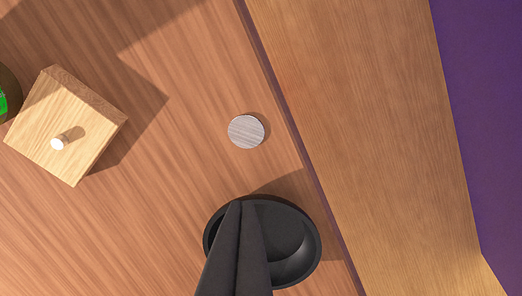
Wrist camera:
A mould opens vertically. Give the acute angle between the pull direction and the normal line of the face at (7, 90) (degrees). 89 deg
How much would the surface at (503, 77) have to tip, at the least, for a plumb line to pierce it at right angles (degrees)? 90 deg
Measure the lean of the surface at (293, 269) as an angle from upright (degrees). 25 deg
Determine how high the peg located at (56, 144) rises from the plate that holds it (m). 0.007 m
